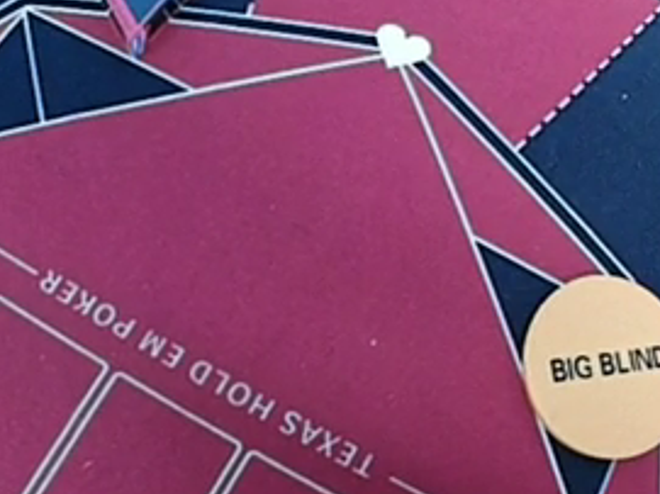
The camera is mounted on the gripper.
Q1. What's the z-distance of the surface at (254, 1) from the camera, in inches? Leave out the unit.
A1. 9.4

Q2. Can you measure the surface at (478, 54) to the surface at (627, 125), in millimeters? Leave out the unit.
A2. 50

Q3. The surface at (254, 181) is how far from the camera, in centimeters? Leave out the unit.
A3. 21.6

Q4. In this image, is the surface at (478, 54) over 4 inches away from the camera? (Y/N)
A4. Y

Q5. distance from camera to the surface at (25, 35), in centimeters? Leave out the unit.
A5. 22.5

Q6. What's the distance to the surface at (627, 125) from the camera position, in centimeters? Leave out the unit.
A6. 23.8

